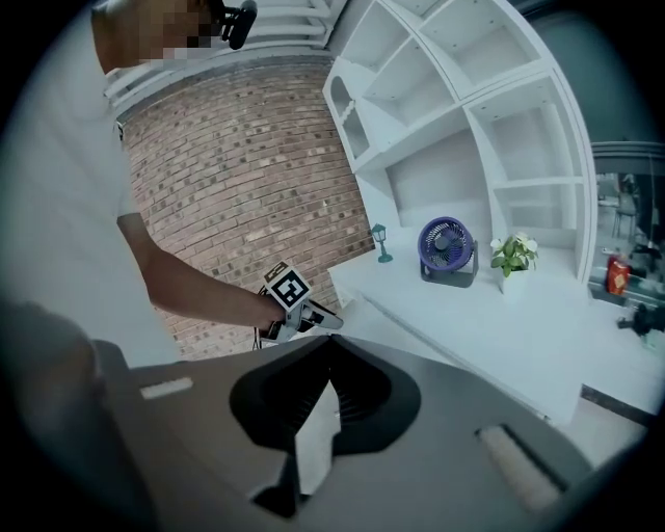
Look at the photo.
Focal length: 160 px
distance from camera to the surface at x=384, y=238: 73 centimeters
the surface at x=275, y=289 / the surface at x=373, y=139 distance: 77 centimeters
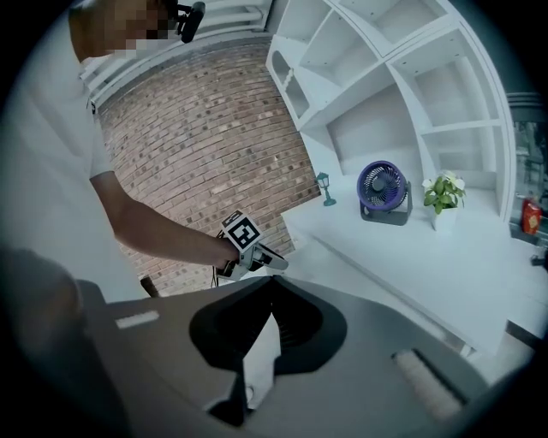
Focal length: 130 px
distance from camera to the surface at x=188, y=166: 81 centimeters
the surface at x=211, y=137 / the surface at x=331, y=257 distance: 107 centimeters
